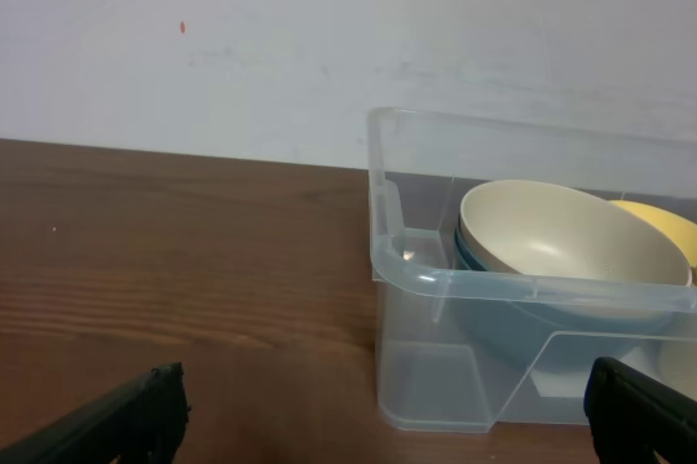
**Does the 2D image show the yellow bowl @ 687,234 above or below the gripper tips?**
In the 2D image, the yellow bowl @ 687,234 is above the gripper tips.

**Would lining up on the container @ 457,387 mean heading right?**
Yes

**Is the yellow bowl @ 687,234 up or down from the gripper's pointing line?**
The gripper should go down.

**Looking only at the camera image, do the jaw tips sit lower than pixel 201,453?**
No.

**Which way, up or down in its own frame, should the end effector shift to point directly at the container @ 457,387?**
You'd move down.

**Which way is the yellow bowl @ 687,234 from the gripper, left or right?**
It's right for the yellow bowl @ 687,234.

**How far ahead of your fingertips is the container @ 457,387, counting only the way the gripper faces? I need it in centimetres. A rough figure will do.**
Looks like 12 centimetres.

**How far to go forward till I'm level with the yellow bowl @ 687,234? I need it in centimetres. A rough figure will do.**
30 centimetres in the pointing direction.

